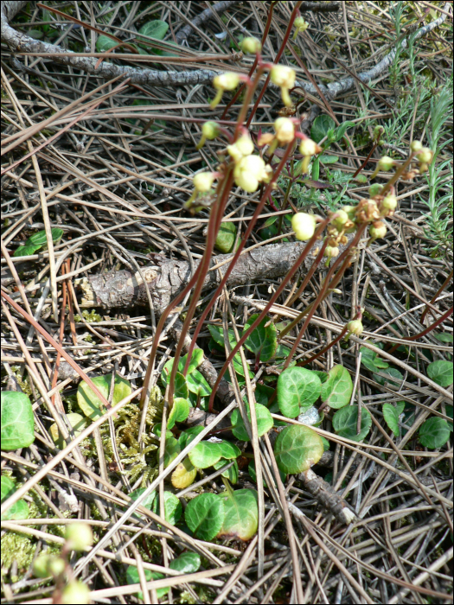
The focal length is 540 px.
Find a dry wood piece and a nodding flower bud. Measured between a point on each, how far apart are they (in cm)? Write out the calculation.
Dry wood piece: at (181, 273), depth ≈ 34.4 cm
Nodding flower bud: at (284, 81), depth ≈ 20.2 cm
Offset across the image ≈ 8.2 cm
Depth offset = 34.4 - 20.2 = 14.2 cm
Total distance = sqrt(offset across the image^2 + depth offset^2) = sqrt(8.2^2 + 14.2^2) = 16.4 cm
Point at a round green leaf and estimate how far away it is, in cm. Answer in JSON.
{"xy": [104, 389], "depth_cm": 31.1}
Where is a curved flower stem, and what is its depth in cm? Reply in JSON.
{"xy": [237, 254], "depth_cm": 25.1}
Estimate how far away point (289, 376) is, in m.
0.310
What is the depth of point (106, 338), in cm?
33.2
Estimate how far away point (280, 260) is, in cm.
35.8
